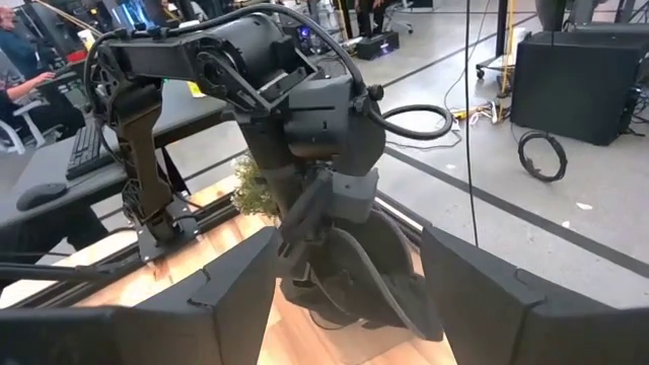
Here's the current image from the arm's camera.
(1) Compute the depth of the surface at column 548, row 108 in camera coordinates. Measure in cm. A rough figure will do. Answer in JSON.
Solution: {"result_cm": 206}
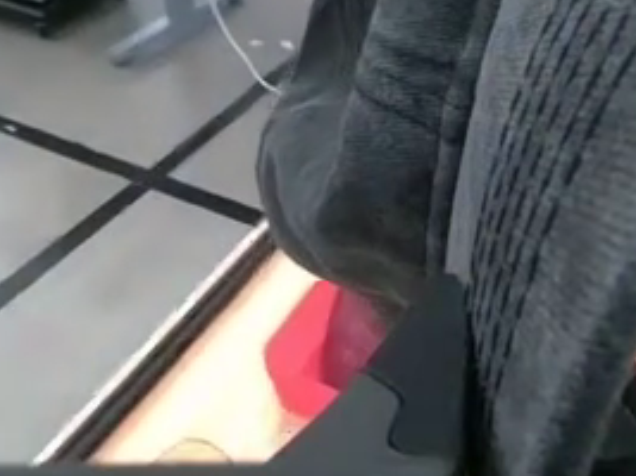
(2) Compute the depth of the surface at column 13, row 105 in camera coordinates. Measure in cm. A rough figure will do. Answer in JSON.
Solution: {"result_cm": 276}
